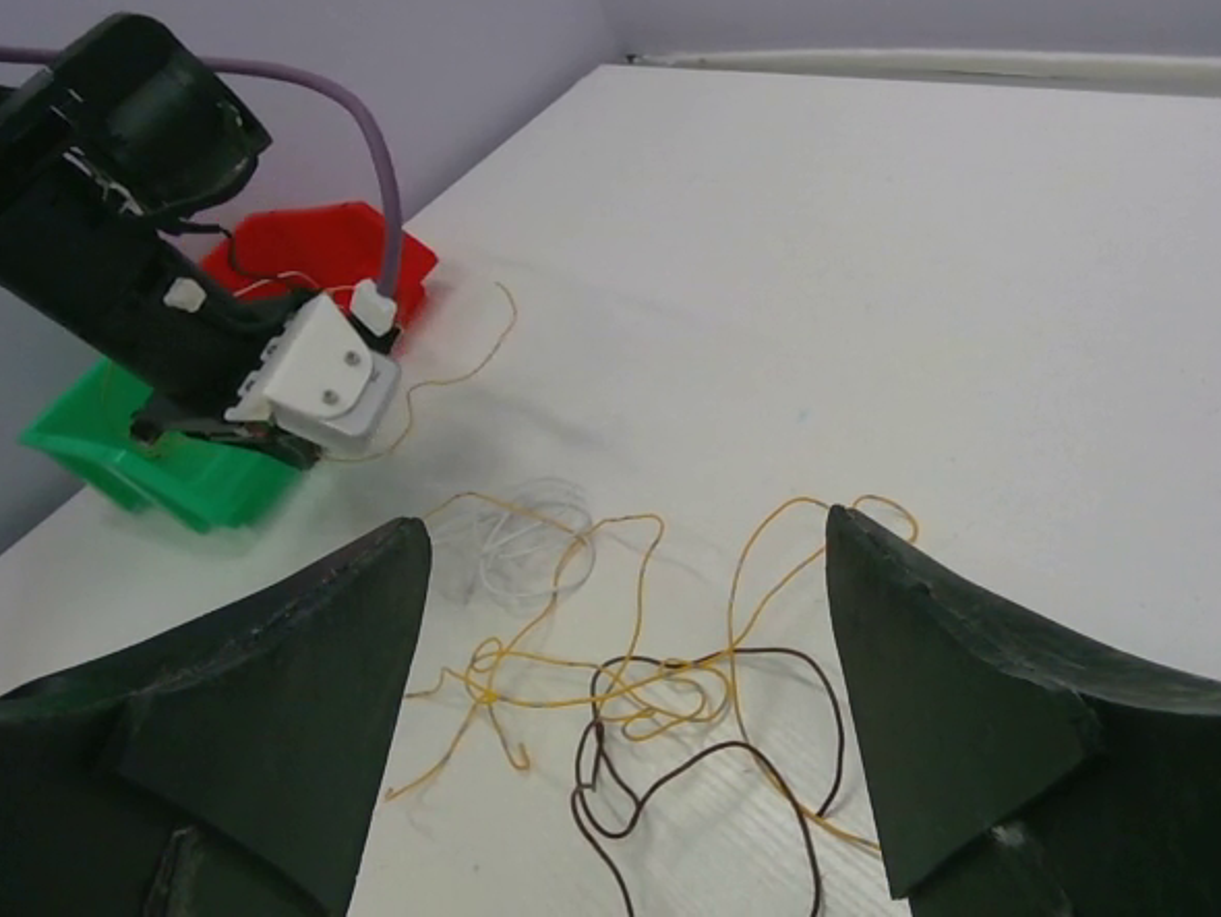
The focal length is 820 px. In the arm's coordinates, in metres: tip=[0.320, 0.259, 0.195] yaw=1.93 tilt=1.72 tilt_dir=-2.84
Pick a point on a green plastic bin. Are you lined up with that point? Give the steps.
Green plastic bin: at (205, 483)
Going straight down, the gripper lands at: (840, 875)
Offset right in the image ≈ -0.324 m
Offset up in the image ≈ 0.239 m
Image right, in the arm's axes = (cos(yaw), sin(yaw)) = (cos(1.93), sin(1.93)) = (-0.352, 0.936)
Image up, in the arm's axes = (-sin(yaw), cos(yaw)) = (-0.936, -0.352)
Move = offset right * image right + offset up * image up = -0.324 * (-0.352, 0.936) + 0.239 * (-0.936, -0.352) = (-0.110, -0.387) m
New position = tip + move = (0.320, 0.259) + (-0.110, -0.387) = (0.210, -0.128) m
Length of the move = sqrt((-0.110)^2 + (-0.387)^2) = 0.402 m
Lined up (within 0.02 m)? 0.402 >= 0.02, so no
